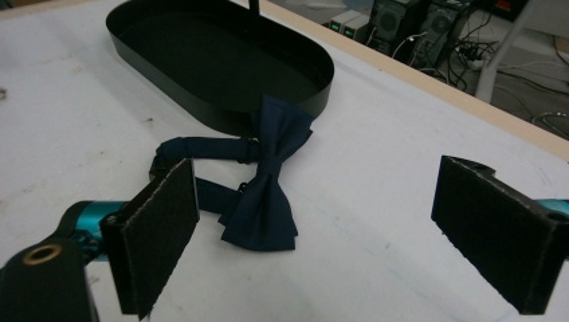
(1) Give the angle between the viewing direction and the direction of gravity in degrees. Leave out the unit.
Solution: 42
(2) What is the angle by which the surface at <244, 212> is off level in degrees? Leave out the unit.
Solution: 29
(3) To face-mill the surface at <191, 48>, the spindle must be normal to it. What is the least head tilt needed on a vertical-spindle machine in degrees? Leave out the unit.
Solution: 1
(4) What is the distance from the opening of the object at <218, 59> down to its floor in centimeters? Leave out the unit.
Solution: 2.9
